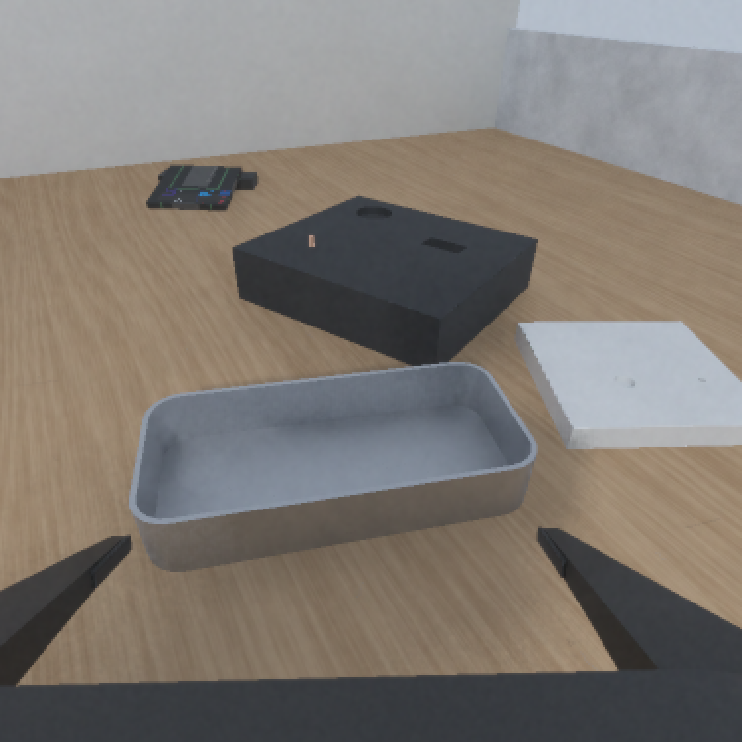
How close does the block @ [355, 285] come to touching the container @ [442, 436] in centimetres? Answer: 4 centimetres.
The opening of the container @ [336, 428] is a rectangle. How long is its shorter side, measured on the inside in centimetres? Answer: 9 centimetres.
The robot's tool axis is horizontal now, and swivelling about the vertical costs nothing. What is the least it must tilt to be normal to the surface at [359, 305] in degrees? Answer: 0 degrees.
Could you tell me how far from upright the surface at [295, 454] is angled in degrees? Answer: 90 degrees.
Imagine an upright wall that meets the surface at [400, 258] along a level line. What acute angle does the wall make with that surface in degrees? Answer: 90 degrees.
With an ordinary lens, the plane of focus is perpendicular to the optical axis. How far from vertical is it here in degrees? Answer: 35 degrees.
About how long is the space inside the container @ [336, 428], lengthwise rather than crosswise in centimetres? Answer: 19 centimetres.
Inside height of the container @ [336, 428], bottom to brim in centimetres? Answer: 3 centimetres.
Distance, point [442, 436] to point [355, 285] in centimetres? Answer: 14 centimetres.
